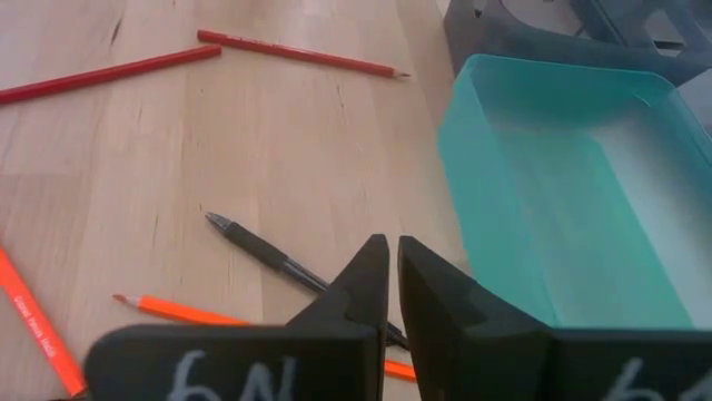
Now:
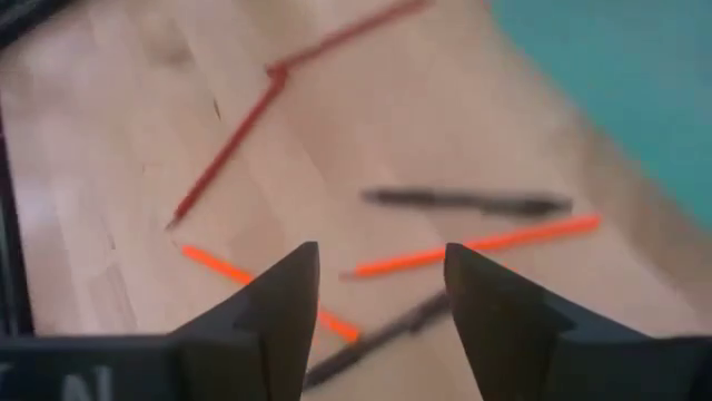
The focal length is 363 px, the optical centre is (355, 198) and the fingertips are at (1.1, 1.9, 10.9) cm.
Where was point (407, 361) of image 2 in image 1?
out of view
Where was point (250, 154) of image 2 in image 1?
[118, 98]
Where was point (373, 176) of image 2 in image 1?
[238, 200]
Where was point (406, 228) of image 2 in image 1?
[231, 281]
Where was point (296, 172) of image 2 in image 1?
[155, 147]
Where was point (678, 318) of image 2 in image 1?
out of view
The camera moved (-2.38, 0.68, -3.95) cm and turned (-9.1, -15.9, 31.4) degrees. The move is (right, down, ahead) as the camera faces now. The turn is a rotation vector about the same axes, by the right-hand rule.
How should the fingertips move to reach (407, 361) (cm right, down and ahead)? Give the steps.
In image 1: out of view, so can't triangulate
Depth by eye: about 23.2 cm
Right of the camera = (x - centre x) * depth / focal length = (407 - 355) * 23.2 / 363 = 3.3 cm
Down from the camera = (y - centre y) * depth / focal length = (361 - 198) * 23.2 / 363 = 10.4 cm
From the fingertips = (right, down, depth) - fingertips = (3.3, 10.4, 23.2) - (1.1, 1.9, 10.9) = (2.2, 8.5, 12.3) cm
Would the fingertips close on that exact spot? no
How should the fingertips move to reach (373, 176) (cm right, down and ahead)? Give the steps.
In image 1: (238, 200)
Lens distortion: small
Corrected for the turn = (238, 200) rotated by (9.1, 15.9, -31.4) degrees = (340, 178)
Parallax in x = 340 - 373 = -33 px
Pixels from centre = 340 - 355 = -15 px
Depth = (focal length * move right - pixels from centre * move ahead) / parallax = (363 * (-2.38) - (-15) * (-3.95)) / (-33) = (-863.94 - 59.25) / (-33) = -923.19 / (-33) = 28.0 cm
Right of the camera = (x - centre x) * depth / focal length = (373 - 355) * 28.0 / 363 = 1.4 cm
Down from the camera = (y - centre y) * depth / focal length = (176 - 198) * 28.0 / 363 = -1.7 cm
From the fingertips = (right, down, depth) - fingertips = (1.4, -1.7, 28.0) - (1.1, 1.9, 10.9) = (0.3, -3.6, 17.1) cm
Would the fingertips close on that exact spot? no
